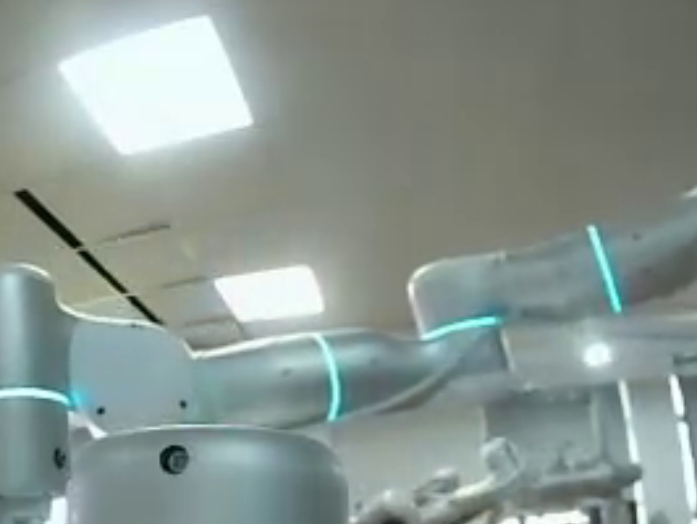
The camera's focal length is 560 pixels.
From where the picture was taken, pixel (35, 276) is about 0.39 metres away.
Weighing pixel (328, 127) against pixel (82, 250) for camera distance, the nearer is pixel (328, 127).
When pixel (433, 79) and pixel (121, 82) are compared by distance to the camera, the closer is pixel (121, 82).
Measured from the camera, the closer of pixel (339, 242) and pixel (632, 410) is pixel (339, 242).
